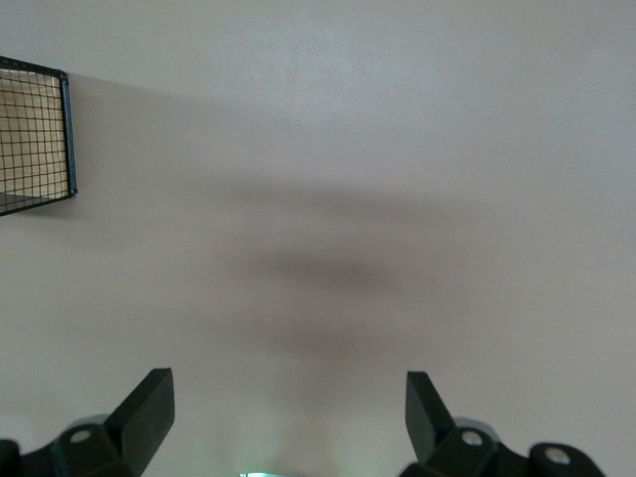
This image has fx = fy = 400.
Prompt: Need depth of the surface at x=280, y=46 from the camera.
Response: 474mm

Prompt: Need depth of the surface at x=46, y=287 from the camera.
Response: 571mm

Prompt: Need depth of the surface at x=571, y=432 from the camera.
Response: 616mm

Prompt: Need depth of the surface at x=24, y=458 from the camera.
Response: 104mm

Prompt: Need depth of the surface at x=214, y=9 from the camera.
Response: 466mm

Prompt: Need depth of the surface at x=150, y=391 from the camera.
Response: 131mm

